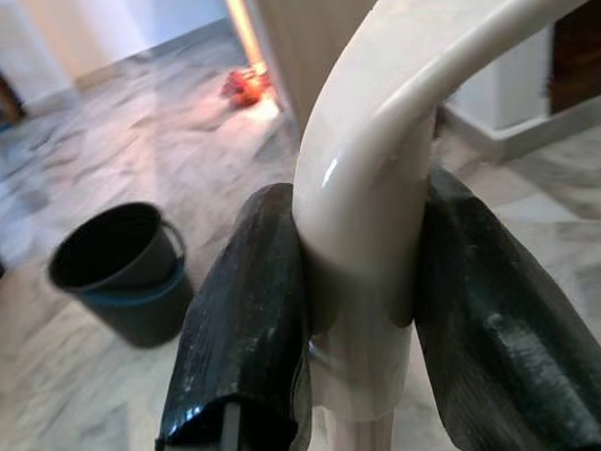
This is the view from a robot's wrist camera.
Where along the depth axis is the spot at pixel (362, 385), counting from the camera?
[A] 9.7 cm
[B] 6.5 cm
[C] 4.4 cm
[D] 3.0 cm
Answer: [A]
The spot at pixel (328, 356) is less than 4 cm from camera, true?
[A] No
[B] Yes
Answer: [A]
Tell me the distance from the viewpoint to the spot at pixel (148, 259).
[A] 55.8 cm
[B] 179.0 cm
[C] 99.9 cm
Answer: [C]
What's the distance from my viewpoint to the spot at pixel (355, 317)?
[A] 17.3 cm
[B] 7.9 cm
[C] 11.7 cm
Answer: [B]
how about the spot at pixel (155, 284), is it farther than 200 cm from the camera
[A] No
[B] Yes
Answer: [A]
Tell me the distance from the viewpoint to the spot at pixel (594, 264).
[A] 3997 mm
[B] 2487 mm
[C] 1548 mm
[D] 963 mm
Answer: [D]
